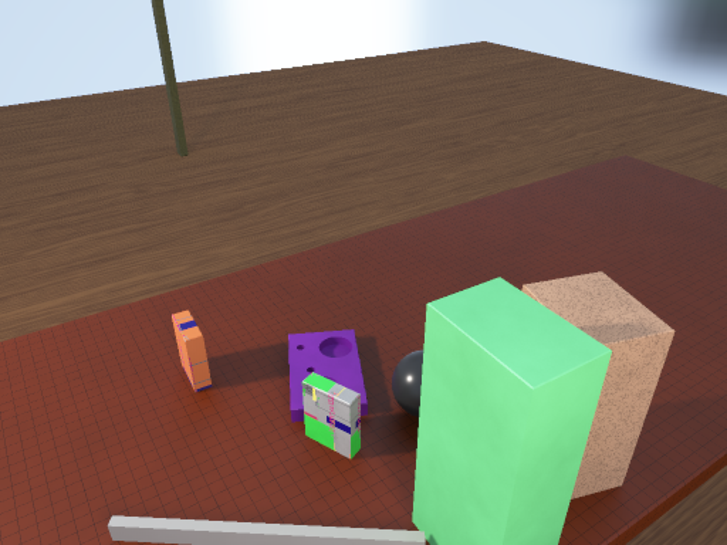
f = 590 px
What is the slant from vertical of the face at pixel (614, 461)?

around 0 degrees

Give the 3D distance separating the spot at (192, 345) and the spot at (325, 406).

around 6 in

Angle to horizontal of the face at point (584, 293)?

around 0 degrees

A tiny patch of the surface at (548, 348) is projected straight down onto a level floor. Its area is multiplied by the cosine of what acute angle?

around 0 degrees

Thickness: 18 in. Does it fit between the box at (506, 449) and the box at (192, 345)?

no

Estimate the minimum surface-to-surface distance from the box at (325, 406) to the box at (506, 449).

around 3 in

